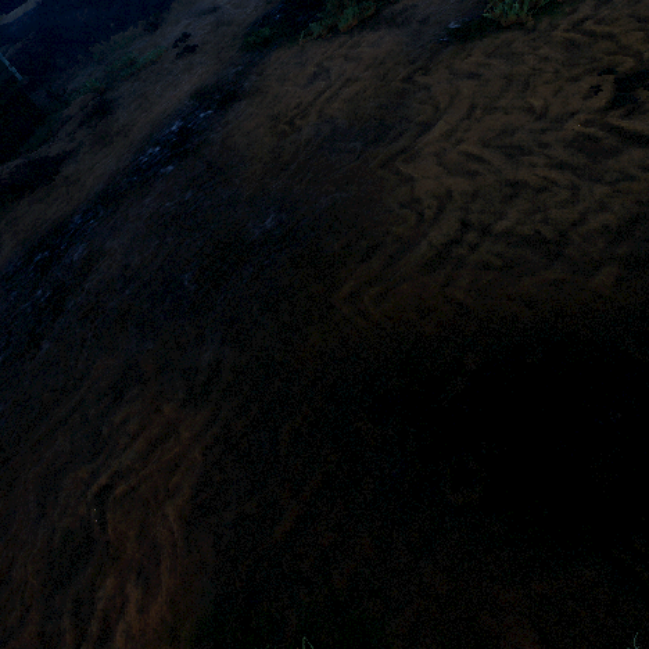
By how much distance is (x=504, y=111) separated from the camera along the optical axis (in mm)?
3423

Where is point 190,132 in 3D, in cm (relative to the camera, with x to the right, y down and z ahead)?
(-197, -283, 612)

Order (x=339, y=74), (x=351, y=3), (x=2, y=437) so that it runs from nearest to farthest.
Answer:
(x=2, y=437) → (x=339, y=74) → (x=351, y=3)

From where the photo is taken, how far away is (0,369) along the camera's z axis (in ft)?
13.6

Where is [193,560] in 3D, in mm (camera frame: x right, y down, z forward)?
(-658, 1155, 2272)

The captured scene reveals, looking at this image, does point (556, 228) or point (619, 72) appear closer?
point (556, 228)

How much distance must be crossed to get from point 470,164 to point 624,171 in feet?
2.97

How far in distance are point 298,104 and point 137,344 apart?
11.5 feet

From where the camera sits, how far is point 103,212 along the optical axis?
219 inches

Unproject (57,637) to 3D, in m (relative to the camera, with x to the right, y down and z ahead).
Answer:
(-1.38, 1.59, 2.33)

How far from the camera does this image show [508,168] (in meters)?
3.02

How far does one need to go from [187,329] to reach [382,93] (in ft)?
10.1

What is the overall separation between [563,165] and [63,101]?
13.2m

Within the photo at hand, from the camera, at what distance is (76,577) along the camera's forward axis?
8.21ft

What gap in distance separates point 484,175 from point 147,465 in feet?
9.57

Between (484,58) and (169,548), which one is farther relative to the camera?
(484,58)

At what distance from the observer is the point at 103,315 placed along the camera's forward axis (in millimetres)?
4042

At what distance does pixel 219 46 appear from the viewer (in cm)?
845

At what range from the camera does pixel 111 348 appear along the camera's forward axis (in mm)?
3686

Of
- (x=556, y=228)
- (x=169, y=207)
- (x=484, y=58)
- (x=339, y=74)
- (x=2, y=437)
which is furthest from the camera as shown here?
(x=339, y=74)

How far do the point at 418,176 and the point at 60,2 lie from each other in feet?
61.5

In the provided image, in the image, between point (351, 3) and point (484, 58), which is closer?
point (484, 58)

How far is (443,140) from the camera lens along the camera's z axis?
11.4ft
